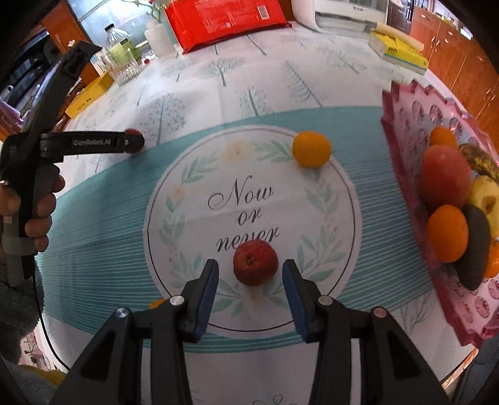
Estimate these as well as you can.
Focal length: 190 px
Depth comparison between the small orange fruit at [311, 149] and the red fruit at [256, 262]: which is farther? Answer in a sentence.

For the small orange fruit at [311, 149] versus the red fruit at [256, 262], the deeper object is the small orange fruit.

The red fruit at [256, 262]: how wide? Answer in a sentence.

The red fruit at [256, 262] is approximately 3.1 cm in width.

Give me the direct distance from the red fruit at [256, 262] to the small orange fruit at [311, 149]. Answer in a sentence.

A straight line from the red fruit at [256, 262] to the small orange fruit at [311, 149] would be 9.9 cm long.

